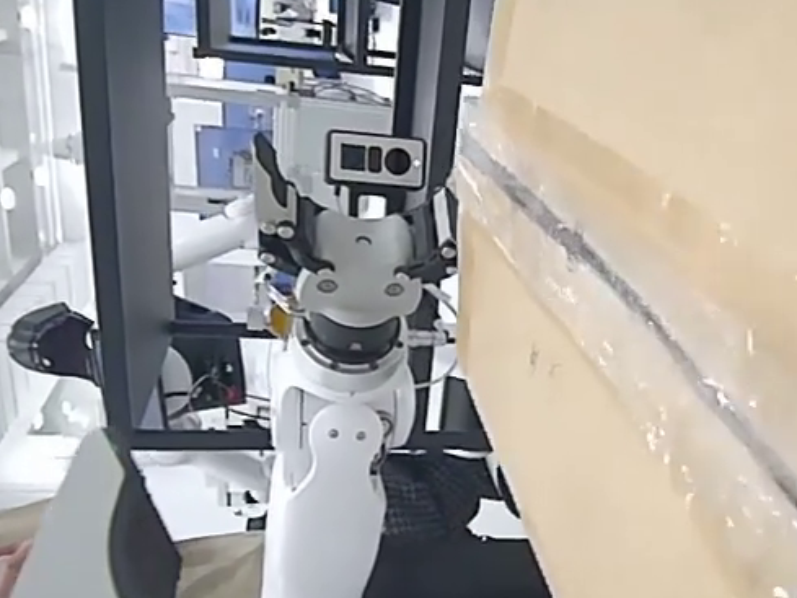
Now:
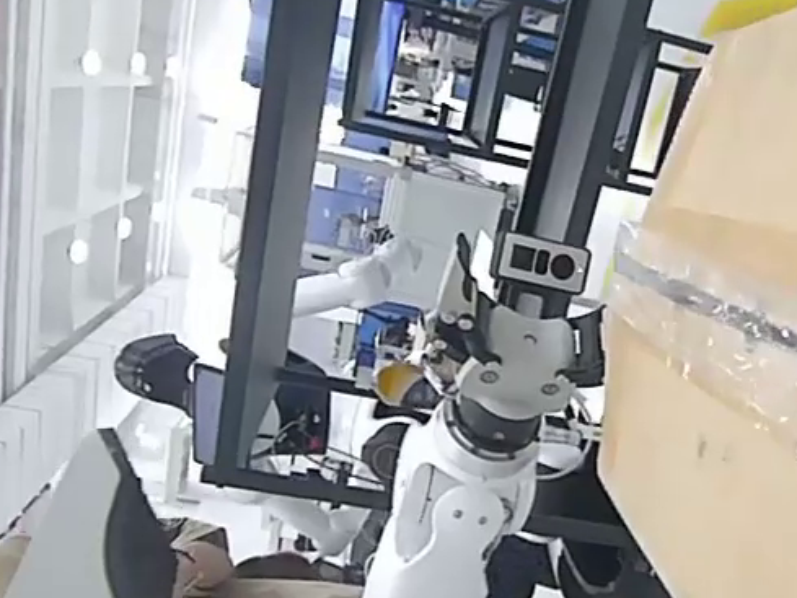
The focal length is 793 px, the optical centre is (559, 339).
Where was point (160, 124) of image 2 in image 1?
[25, 81]
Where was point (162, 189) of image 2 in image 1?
[40, 151]
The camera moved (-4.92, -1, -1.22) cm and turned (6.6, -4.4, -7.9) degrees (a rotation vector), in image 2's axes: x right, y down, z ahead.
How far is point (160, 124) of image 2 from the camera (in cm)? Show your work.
Same point in image 1: (25, 81)
Lens distortion: too large to triangulate
Depth ≈ 551.9 cm
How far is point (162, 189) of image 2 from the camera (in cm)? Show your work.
Same point in image 1: (40, 151)
Lens distortion: too large to triangulate
Depth ≈ 568.0 cm
